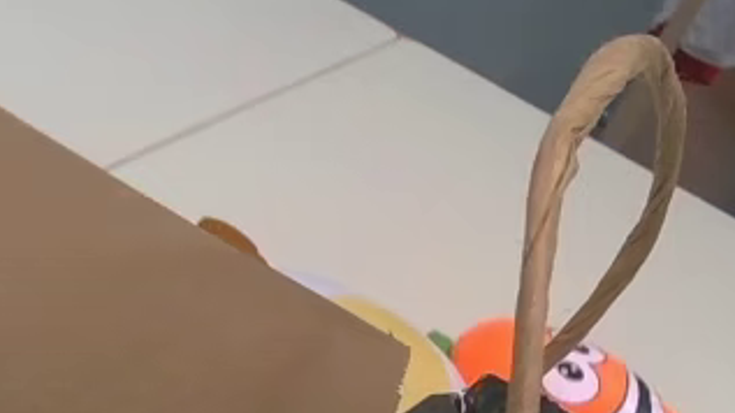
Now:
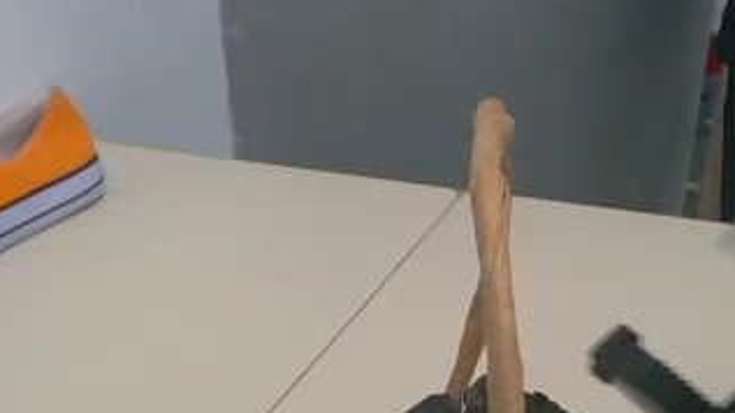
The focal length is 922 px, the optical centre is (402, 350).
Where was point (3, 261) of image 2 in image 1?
out of view
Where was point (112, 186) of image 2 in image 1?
out of view
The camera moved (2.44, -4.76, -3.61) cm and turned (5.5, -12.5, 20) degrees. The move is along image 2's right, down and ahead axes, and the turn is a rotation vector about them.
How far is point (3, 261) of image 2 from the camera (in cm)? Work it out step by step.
In image 1: out of view, so can't triangulate
Depth by eye: about 56.6 cm
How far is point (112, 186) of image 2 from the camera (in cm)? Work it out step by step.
In image 1: out of view, so can't triangulate
Depth by eye: about 66.4 cm
